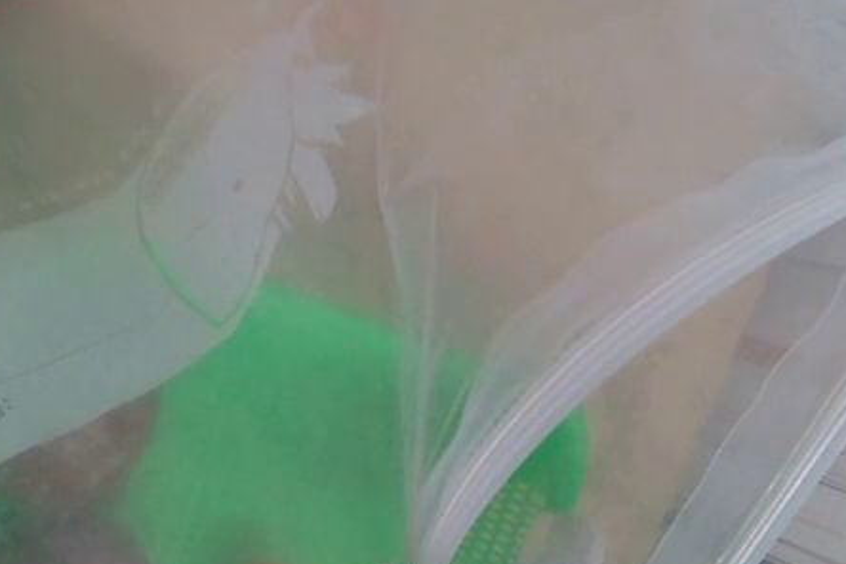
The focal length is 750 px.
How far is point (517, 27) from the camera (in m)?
0.437
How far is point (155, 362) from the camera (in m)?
0.352
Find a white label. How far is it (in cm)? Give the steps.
Pixel: (58, 319)
Opposite edges: (95, 202), (195, 357)
Apparent size = √((195 - 95)² + (357 - 202)²) = 184 px
Real size ≈ 8.5 cm
Depth = focal length · real size / apparent size = 750 · 8.5 / 184 = 34.6 cm
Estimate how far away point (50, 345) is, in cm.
32.3
